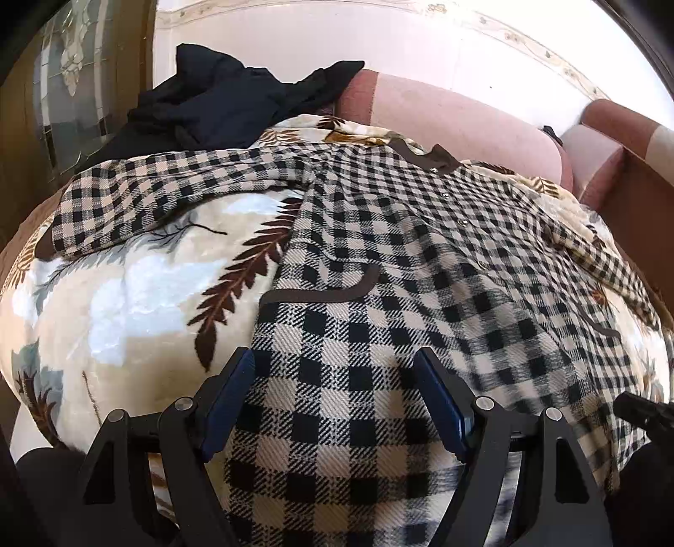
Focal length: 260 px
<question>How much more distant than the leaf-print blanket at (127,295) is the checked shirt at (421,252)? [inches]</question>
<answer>2.8 inches</answer>
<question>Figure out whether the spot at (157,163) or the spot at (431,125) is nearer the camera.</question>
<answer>the spot at (157,163)</answer>
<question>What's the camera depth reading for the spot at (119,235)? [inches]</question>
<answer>7.4 inches</answer>
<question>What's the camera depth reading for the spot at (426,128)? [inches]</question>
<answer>22.3 inches</answer>
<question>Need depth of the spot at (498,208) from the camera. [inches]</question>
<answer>13.3 inches</answer>
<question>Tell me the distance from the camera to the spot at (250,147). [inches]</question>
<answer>16.9 inches</answer>
